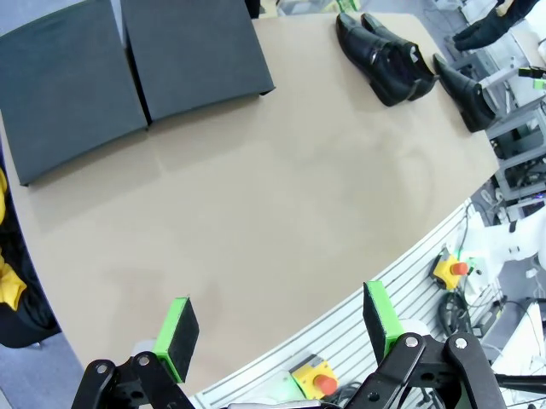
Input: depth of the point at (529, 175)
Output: about 180.2 cm
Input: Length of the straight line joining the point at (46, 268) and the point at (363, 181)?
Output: about 59.0 cm
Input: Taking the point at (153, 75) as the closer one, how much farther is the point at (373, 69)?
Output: about 21.2 cm
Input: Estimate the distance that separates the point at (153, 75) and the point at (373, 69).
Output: about 47.1 cm
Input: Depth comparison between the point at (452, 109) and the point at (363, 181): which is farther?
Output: the point at (452, 109)
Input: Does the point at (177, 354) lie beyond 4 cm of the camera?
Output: yes
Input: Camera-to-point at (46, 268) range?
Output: about 37.3 cm
